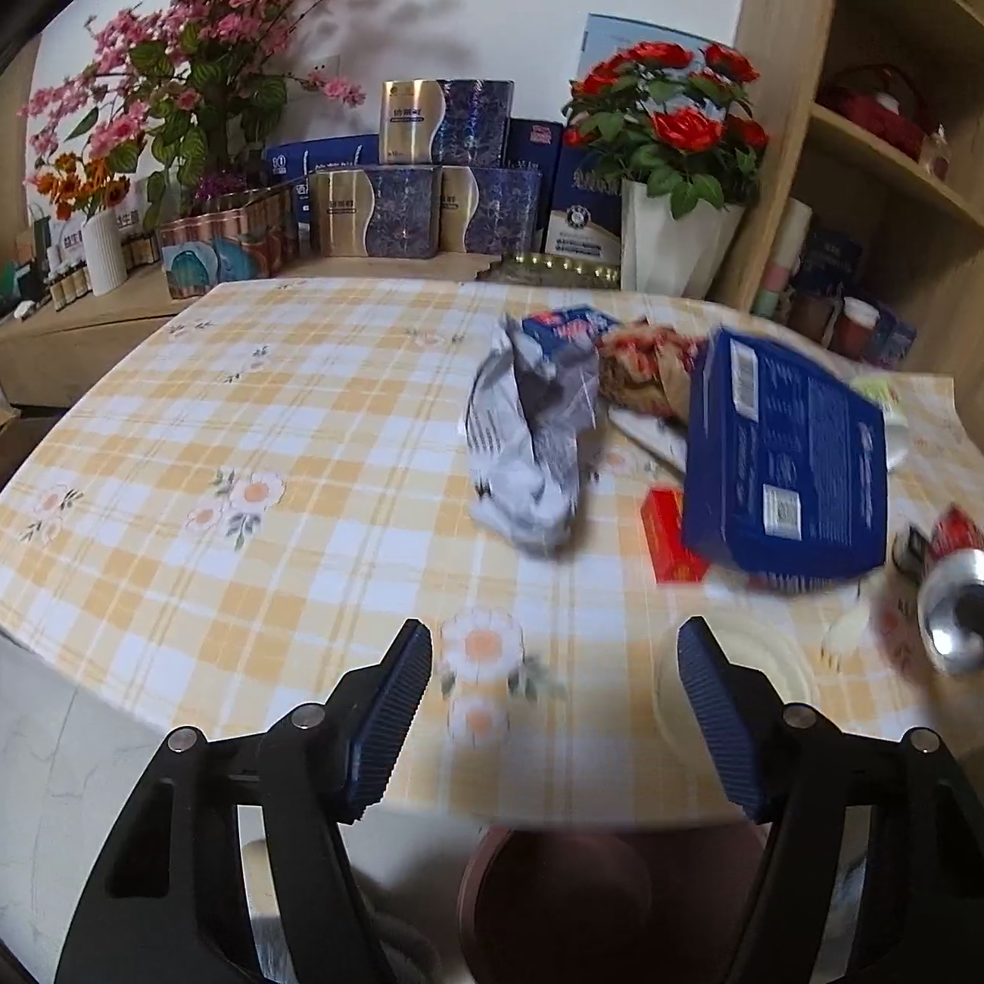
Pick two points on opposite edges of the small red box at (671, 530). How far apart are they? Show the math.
Physical span: about 5.8 cm
Edge pixels: (661, 486), (684, 583)
Span in pixels = sqrt((684 - 661)^2 + (583 - 486)^2) = 100 px
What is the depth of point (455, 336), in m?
0.425
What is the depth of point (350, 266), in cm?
65.2
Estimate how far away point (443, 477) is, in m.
0.284
